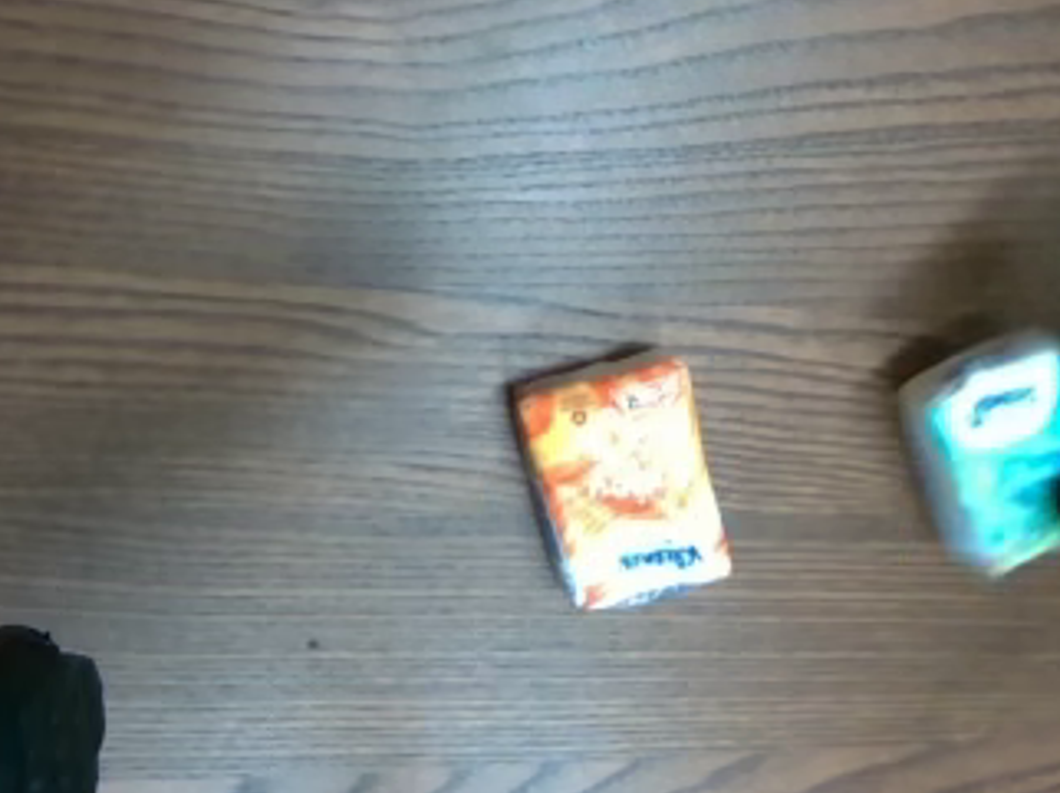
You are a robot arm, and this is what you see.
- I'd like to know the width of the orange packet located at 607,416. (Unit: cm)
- It measures about 5.1 cm.
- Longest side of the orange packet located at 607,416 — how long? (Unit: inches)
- close to 3.1 in
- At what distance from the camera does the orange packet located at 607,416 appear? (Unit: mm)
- Maybe 325 mm.
